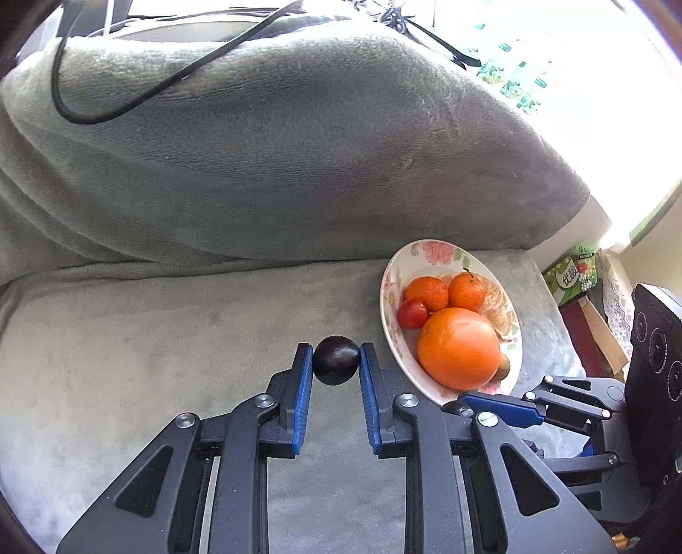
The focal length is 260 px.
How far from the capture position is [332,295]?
0.227 m

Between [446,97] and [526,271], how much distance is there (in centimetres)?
36.1

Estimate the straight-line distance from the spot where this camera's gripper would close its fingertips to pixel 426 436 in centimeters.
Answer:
7.4

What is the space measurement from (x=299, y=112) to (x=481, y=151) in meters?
0.147

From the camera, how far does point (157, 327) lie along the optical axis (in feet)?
0.542

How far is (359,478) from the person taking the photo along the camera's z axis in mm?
153

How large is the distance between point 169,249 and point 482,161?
0.260 m

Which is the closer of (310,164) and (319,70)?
(319,70)

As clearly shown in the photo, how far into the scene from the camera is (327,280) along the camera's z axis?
234 millimetres

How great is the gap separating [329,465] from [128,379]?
0.160m

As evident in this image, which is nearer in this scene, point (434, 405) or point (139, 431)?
point (434, 405)

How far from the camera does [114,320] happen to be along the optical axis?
153 millimetres

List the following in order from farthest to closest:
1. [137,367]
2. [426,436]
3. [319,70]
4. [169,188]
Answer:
[137,367] → [169,188] → [319,70] → [426,436]

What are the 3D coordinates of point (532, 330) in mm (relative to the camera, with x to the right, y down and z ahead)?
(279, 69, 293)

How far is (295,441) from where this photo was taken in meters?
0.066

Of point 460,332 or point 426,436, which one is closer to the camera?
point 426,436

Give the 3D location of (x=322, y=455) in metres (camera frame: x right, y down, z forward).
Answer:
(-0.010, 0.123, 0.157)

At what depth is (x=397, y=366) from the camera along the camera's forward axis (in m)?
0.209

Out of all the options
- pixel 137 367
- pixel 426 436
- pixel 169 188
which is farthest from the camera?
pixel 137 367

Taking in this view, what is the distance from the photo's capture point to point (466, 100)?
12.5 cm

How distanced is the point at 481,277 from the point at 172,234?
11.00 inches

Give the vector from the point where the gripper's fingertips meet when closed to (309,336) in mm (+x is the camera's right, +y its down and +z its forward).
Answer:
(-21, 8, 72)

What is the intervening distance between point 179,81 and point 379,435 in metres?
0.136

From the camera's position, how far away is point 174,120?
0.076 meters

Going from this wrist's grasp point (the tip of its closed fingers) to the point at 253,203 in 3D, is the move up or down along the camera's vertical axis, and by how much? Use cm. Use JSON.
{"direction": "up", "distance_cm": 8.3}

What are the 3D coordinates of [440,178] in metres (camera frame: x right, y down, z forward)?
(0.081, -0.080, 0.181)

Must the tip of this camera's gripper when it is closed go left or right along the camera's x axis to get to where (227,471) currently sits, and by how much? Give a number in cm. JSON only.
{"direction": "left", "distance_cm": 2.6}
